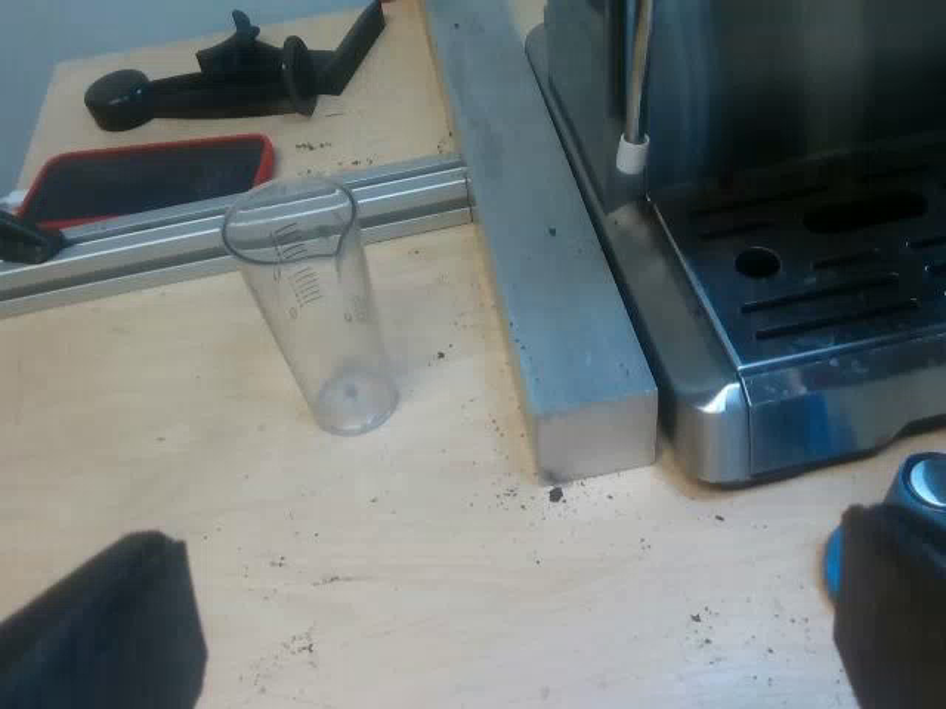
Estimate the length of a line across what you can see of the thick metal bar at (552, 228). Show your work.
True size ≈ 5.1 cm
Endpoints: (485, 245), (590, 219)
Apparent size = √((590 - 485)² + (245 - 219)²) = 108 px
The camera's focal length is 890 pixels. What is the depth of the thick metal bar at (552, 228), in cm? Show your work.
Distance from the camera = focal length × true size / apparent size = 890 × 5.1 / 108 = 42.0 cm
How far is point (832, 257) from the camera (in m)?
0.380
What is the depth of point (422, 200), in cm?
48.4
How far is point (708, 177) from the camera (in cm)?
42.0
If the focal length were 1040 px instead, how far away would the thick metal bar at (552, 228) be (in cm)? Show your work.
Distance from the camera = focal length × true size / apparent size = 1040 × 5.1 / 108 = 49.1 cm
